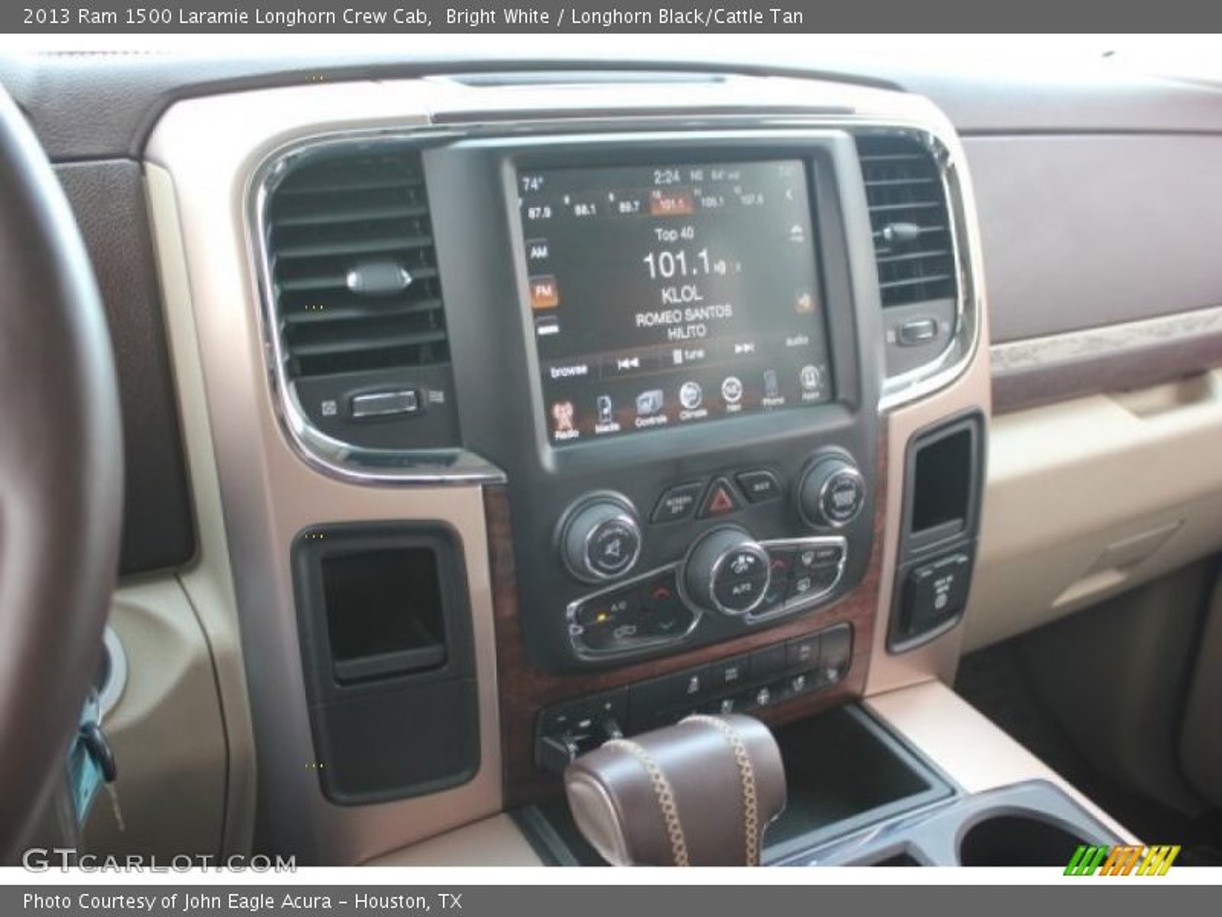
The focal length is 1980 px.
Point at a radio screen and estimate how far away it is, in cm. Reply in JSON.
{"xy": [671, 294], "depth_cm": 112.2}
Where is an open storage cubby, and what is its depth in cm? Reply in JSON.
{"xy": [817, 789], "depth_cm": 127.5}
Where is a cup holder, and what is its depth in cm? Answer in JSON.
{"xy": [1018, 842], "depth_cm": 122.7}
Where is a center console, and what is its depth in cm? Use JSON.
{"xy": [573, 417], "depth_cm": 109.6}
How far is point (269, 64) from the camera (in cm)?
110.7
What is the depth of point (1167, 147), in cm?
157.5
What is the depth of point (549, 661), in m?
1.128
